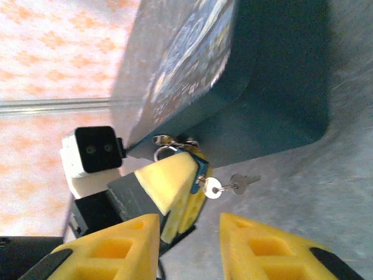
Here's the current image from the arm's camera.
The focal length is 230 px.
- Tell me how much farther the gripper must advance to line up with the padlock seen at [202, 168].
- 2.4 inches.
- For the padlock seen at [202, 168], what's the left/right correction for the gripper?
- Right by 0.3 inches.
